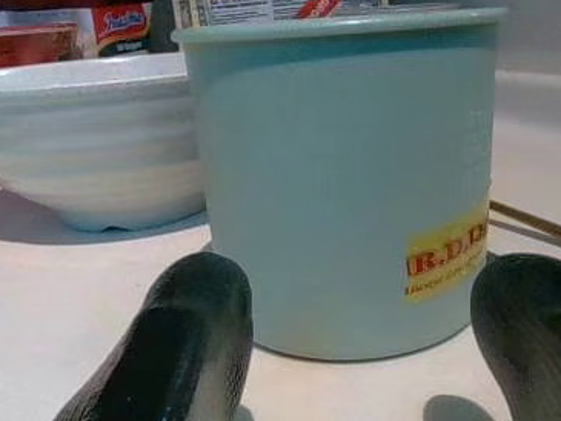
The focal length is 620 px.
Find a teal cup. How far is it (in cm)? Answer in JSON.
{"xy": [345, 128], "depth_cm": 13.7}
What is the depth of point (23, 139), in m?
0.222
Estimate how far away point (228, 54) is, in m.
0.140
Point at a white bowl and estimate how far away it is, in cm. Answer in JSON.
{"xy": [88, 139], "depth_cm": 22.4}
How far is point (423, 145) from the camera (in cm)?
14.2
